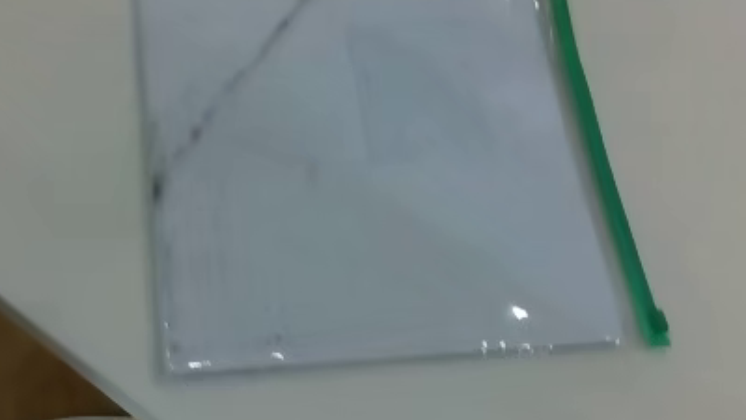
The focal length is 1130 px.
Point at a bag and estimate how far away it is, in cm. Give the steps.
Pixel: (386, 124)
Edges: (144, 130), (561, 95)
Apparent size = sqrt((561 - 144)^2 + (130 - 95)^2) = 418 px
Physical size ≈ 21.9 cm
Distance = focal length * physical size / apparent size = 1130 * 21.9 / 418 = 59.2 cm
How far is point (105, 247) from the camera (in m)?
0.540
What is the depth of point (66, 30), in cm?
60.7
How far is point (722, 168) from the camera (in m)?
0.582
